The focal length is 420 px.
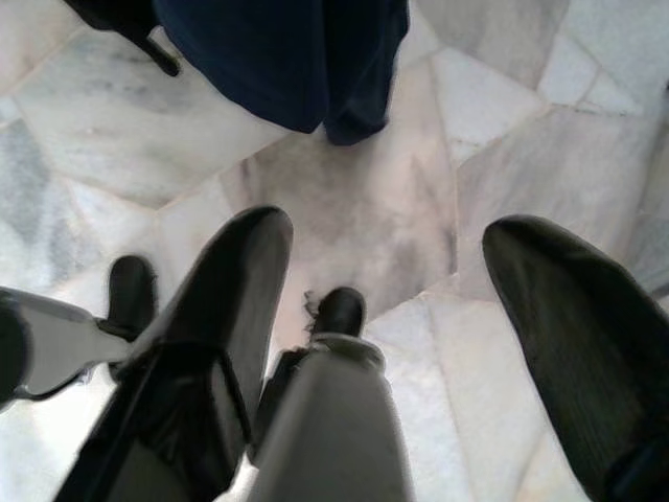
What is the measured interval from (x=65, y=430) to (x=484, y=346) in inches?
25.43

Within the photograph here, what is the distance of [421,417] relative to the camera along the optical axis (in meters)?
0.630

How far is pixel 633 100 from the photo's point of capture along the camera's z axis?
0.640m

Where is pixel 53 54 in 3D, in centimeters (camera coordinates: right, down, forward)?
(-43.1, -29.2, 64.7)

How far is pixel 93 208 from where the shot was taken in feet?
2.109

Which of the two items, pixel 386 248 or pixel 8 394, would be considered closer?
pixel 8 394

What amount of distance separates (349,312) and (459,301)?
0.557 feet

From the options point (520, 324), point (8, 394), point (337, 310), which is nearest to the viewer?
point (520, 324)

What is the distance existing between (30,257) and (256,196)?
0.360 metres

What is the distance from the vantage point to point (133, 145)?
2.111 feet

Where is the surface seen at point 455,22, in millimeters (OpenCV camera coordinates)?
(183, -339, 642)

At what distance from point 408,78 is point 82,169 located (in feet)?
1.693

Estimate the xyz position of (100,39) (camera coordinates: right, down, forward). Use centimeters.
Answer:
(-35.9, -31.6, 64.6)

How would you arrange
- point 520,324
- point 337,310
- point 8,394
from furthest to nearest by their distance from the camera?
1. point 337,310
2. point 8,394
3. point 520,324

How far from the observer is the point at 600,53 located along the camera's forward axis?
64.4 centimetres

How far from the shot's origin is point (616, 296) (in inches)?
2.55

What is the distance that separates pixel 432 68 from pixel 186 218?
435mm

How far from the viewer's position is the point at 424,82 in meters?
0.639

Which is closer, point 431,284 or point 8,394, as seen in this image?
point 8,394

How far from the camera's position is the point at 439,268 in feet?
2.071

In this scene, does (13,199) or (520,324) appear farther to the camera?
(13,199)

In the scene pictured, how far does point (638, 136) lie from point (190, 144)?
0.677 metres

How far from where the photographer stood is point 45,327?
37.4 centimetres
